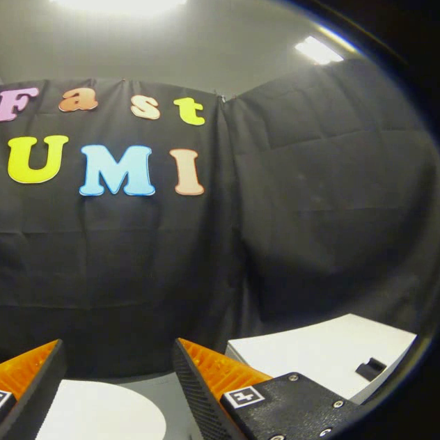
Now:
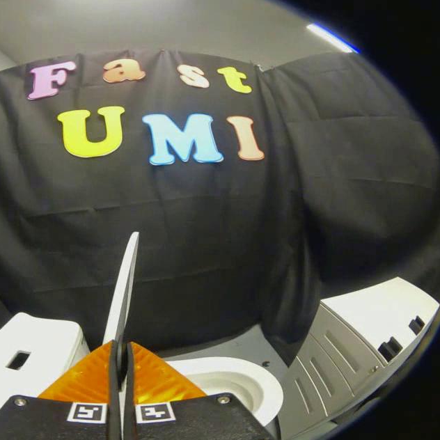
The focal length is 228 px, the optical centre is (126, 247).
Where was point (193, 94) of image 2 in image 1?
[139, 125]
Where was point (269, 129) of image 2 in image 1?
[217, 163]
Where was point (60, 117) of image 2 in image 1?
[10, 142]
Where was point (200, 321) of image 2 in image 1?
[121, 357]
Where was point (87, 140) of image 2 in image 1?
[28, 166]
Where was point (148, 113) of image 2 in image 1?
[89, 144]
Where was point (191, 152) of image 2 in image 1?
[122, 185]
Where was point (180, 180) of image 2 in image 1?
[107, 212]
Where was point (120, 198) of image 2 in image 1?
[46, 224]
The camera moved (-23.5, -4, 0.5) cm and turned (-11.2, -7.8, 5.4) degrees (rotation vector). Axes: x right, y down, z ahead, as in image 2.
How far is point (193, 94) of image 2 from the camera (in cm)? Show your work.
In image 1: (139, 125)
Lens distortion: too large to triangulate
Estimated depth ≈ 96.7 cm
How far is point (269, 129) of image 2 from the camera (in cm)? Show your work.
In image 1: (217, 163)
Lens distortion: too large to triangulate
Estimated depth ≈ 99.4 cm
